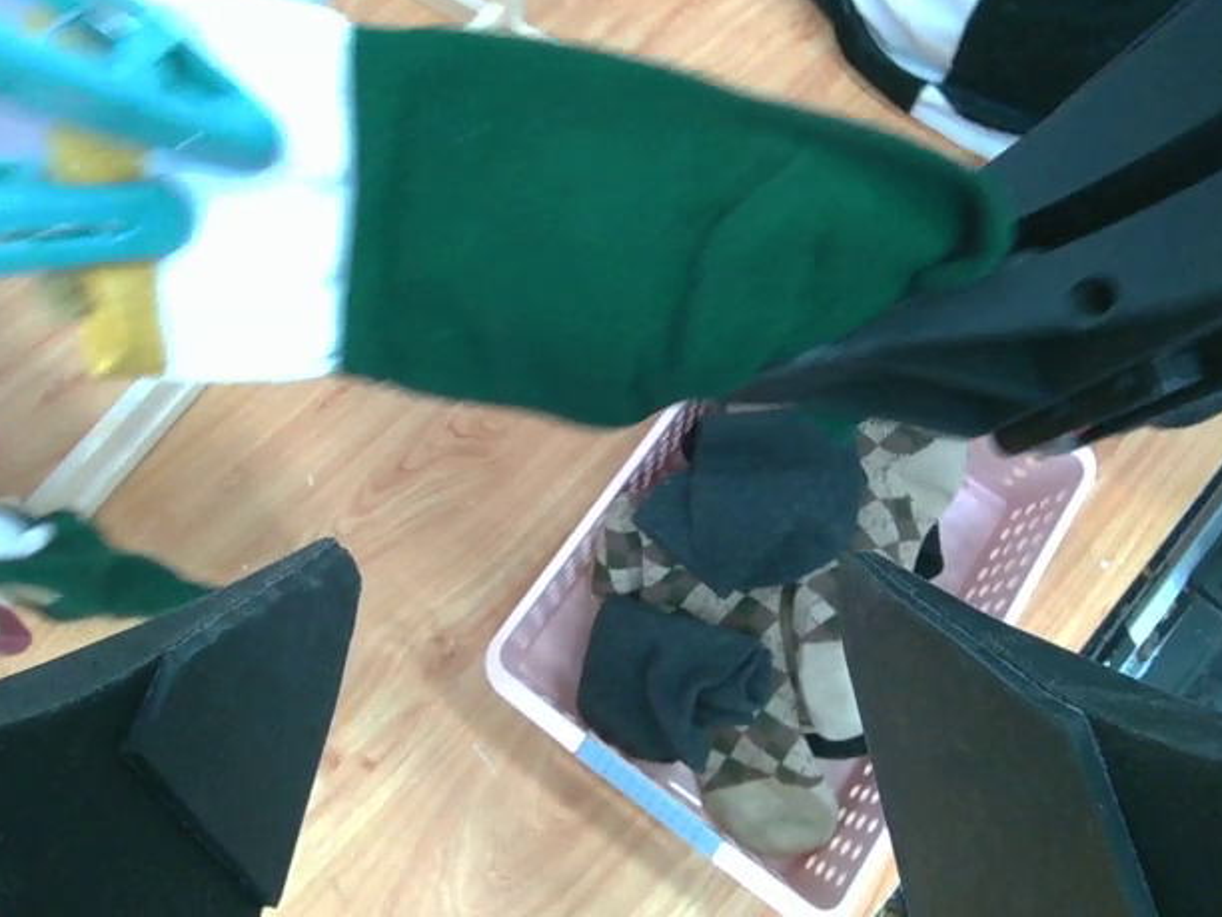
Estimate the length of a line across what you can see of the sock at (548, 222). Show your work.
Real span ≈ 15.8 cm
Opposite edges: (183, 181), (985, 272)
Span in the image = √((985 - 183)² + (272 - 181)²) = 807 px
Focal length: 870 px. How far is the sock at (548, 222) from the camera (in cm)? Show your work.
Distance = focal length × real span / span in the image = 870 × 15.8 / 807 = 17.0 cm
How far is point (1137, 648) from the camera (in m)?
0.521
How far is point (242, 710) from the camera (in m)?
0.103
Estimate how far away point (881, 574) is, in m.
0.123
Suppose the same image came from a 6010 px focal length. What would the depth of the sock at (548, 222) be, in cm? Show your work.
Distance = focal length × real span / span in the image = 6010 × 15.8 / 807 = 117.7 cm
